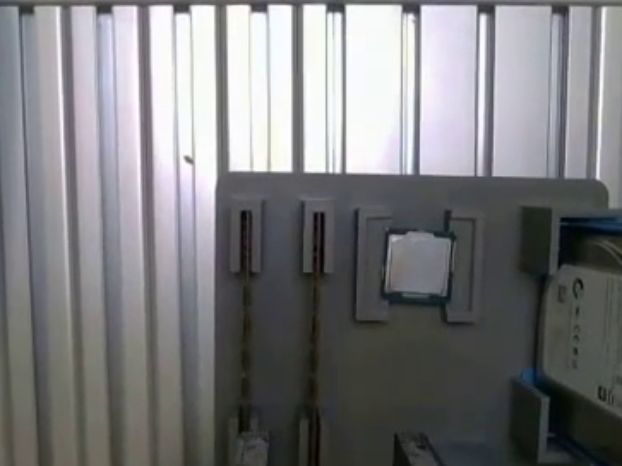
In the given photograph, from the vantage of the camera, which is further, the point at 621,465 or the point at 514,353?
the point at 514,353

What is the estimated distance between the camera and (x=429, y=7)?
361 mm

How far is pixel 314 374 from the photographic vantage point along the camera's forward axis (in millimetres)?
353

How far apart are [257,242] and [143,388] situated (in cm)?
10.6

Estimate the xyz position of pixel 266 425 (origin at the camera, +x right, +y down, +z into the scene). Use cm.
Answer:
(-2.4, 10.3, 35.7)

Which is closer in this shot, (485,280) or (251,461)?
(251,461)

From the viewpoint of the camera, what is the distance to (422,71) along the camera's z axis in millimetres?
362

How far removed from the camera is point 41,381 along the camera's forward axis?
0.358 m

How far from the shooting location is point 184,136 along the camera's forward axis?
1.170 ft

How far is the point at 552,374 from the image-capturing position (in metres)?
0.342

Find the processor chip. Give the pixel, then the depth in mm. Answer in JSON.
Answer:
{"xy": [418, 264], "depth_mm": 348}

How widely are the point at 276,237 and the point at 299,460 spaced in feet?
0.384

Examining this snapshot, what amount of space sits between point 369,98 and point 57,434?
0.247 metres

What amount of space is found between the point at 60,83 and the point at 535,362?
29.2cm

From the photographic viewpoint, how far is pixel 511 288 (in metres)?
0.362

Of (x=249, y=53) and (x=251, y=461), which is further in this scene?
(x=249, y=53)

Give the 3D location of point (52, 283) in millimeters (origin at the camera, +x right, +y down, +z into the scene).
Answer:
(-138, 27, 355)

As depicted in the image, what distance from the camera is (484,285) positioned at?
36.1 cm

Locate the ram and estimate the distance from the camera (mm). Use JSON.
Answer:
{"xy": [314, 343], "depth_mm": 353}
